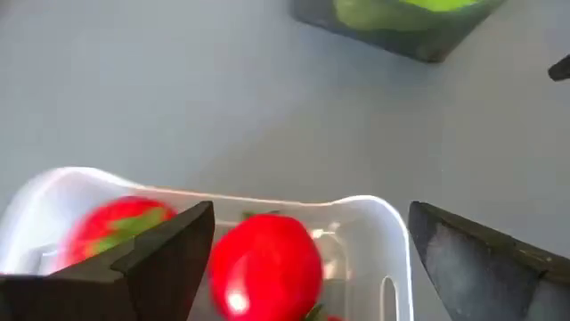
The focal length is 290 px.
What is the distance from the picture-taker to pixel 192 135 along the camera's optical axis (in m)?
0.247

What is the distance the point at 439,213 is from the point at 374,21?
0.234 metres

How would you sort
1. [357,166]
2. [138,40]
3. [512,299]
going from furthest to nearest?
[138,40]
[357,166]
[512,299]

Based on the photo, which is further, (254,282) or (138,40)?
(138,40)

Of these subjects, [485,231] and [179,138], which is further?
[179,138]

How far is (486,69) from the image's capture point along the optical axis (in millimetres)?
292

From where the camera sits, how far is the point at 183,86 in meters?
0.264

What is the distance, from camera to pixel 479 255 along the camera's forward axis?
2.84 inches

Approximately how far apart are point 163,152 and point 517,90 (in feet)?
1.125

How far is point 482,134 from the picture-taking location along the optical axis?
0.868 feet

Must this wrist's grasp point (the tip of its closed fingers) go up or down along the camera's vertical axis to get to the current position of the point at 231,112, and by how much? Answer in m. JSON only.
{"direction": "up", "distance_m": 0.064}

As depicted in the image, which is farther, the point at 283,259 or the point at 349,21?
the point at 349,21

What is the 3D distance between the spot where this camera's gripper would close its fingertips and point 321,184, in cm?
12.9

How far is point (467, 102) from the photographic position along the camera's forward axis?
0.276 m

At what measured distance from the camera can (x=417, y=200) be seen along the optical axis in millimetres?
237

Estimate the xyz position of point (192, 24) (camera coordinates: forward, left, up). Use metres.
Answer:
(0.292, 0.096, 0.141)

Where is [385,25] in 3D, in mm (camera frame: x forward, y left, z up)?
(268, -91, 129)

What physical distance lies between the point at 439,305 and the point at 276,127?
0.615 ft

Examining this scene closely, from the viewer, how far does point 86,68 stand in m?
0.267

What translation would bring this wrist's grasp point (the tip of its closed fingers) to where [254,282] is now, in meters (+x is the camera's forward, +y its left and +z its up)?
(0.030, 0.026, -0.038)

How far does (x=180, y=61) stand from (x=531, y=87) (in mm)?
350

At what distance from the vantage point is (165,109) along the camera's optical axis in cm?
25.5

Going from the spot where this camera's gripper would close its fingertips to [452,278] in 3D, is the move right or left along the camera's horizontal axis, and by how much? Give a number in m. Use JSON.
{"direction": "right", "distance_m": 0.038}

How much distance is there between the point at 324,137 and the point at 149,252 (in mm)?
202

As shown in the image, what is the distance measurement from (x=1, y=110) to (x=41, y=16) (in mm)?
107

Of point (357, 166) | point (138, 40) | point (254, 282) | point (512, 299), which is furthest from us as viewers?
point (138, 40)

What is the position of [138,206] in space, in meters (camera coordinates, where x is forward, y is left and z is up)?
(0.157, 0.081, -0.023)
